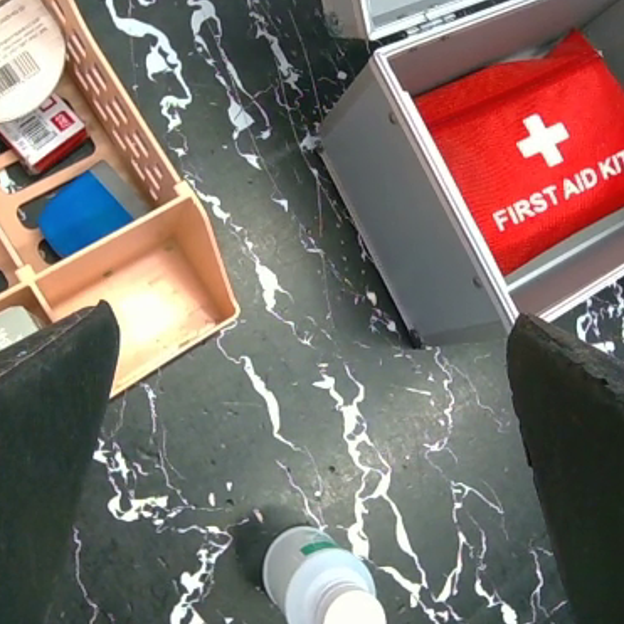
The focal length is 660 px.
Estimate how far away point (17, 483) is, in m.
0.102
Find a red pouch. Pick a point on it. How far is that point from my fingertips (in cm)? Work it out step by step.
Where the fingertips would meet: pixel (307, 325), depth ~ 14.9 cm
Red pouch: pixel (542, 140), depth ~ 44.1 cm
Forward = object depth - fingertip depth = 44.1 - 14.9 = 29.2 cm
Right of the fingertips ~ 15.4 cm
Down from the fingertips ~ -8.7 cm
Distance = sqrt(forward**2 + right**2 + down**2) = sqrt(29.2**2 + 15.4**2 + (-8.7)**2) = 34.1 cm
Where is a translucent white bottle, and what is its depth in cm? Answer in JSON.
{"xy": [318, 582], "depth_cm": 30.4}
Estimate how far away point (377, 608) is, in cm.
28.9
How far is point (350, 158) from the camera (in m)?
0.402
